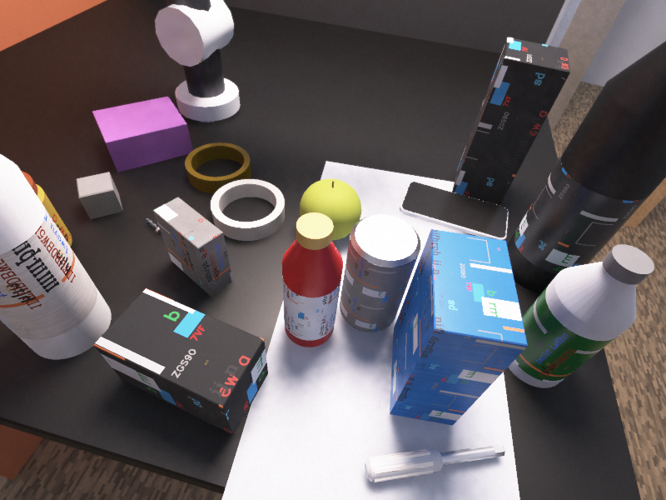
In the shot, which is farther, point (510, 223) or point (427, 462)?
point (510, 223)

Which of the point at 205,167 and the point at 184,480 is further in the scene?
the point at 205,167

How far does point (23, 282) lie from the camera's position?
304 millimetres

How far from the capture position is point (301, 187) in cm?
58.5

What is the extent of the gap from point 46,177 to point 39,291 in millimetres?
324

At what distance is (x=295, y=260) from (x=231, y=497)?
20.2 cm

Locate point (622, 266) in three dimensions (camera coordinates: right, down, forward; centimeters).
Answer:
(21.8, 1.2, 29.3)

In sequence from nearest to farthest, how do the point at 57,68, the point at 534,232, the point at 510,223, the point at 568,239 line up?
the point at 568,239 → the point at 534,232 → the point at 510,223 → the point at 57,68

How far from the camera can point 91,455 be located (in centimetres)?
114.7

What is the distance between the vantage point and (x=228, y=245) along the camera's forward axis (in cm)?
49.9

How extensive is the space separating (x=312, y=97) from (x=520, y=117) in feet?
1.362

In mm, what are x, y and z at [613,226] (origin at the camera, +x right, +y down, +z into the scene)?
(285, -24, 395)

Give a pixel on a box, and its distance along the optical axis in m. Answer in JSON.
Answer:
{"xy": [195, 245], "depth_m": 0.384}

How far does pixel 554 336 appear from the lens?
0.347 m

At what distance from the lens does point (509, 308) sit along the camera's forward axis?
269mm

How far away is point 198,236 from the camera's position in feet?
1.286

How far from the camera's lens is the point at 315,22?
3.384 feet

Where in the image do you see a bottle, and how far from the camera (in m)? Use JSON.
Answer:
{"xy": [311, 282], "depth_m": 0.330}

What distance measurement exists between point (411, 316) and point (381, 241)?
0.072m
